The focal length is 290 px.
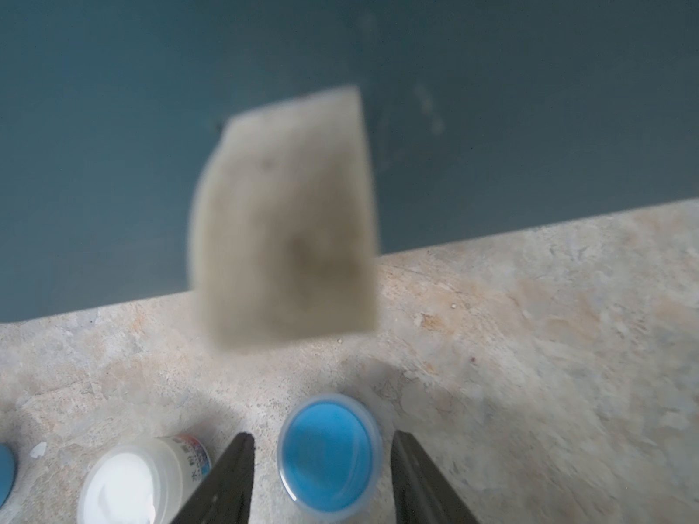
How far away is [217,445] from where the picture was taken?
0.125 meters

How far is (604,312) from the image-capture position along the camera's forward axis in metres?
0.126

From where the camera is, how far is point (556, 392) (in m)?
0.118

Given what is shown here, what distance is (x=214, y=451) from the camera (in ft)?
0.407

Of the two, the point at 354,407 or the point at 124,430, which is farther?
the point at 124,430

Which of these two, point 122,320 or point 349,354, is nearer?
point 349,354

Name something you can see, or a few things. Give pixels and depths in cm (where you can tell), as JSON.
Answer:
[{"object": "open drawer", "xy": [52, 181]}, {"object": "upright blue paint can", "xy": [329, 458], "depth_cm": 8.7}, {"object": "white can", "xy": [129, 486], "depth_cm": 9.2}]

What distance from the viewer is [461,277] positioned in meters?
0.138

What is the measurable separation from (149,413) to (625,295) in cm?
21.6

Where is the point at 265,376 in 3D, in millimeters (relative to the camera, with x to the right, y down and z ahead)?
(-40, 50, 132)

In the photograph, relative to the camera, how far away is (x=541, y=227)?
142mm

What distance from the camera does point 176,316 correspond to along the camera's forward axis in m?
0.150

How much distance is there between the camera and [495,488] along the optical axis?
0.356 feet

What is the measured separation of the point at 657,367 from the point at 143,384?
0.724 ft

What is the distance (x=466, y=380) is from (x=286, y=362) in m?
0.078

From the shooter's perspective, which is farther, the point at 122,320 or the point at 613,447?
the point at 122,320

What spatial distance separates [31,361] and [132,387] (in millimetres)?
75

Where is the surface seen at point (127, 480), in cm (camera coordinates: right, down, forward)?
(-7.7, 7.1, 9.3)
